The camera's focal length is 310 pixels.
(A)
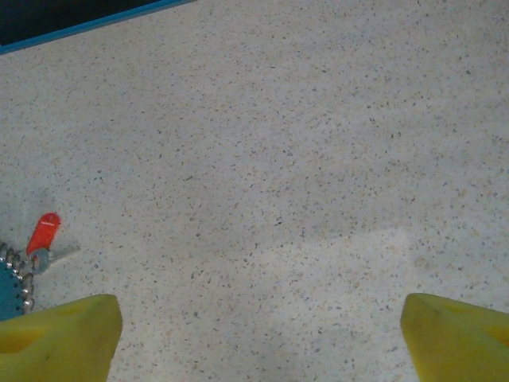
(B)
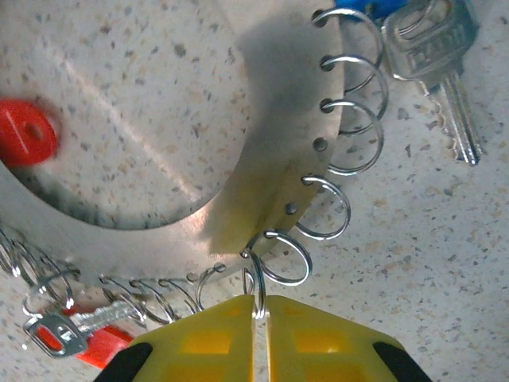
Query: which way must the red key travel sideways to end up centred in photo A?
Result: right
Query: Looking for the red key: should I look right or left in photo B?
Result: left
